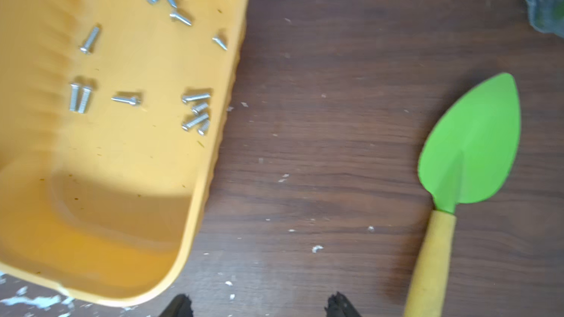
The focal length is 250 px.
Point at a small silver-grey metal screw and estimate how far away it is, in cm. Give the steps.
Pixel: (86, 48)
Opposite edges: (83, 53), (100, 28)
Apparent size = √((100 - 83)² + (53 - 28)²) = 30 px
Actual size ≈ 2.6 cm
Distance from the camera = focal length × actual size / apparent size = 250 × 2.6 / 30 = 21.7 cm
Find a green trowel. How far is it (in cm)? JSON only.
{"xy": [470, 147], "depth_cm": 21.9}
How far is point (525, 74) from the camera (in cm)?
21.6
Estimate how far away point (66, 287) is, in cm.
16.5
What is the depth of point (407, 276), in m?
0.238
